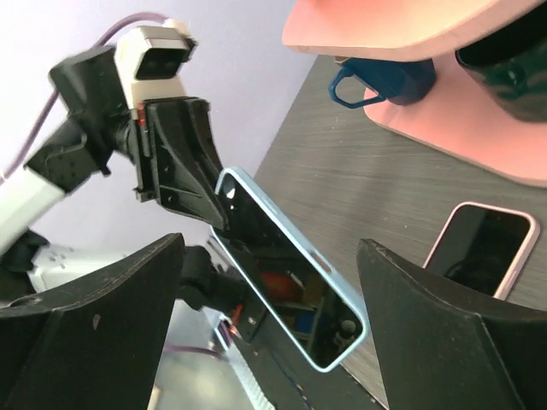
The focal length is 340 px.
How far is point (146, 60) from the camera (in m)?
0.28
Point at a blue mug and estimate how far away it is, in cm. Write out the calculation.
Position in the image: (380, 81)
Endpoints: (331, 83), (434, 83)
Span in the image = 434 - 331 = 103 px
Physical span: about 12.3 cm
Depth = focal length * physical span / span in the image = 340 * 12.3 / 103 = 40.6 cm
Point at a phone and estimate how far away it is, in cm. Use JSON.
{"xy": [286, 273], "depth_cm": 24.6}
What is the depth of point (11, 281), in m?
0.46
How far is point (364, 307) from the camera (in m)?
0.20
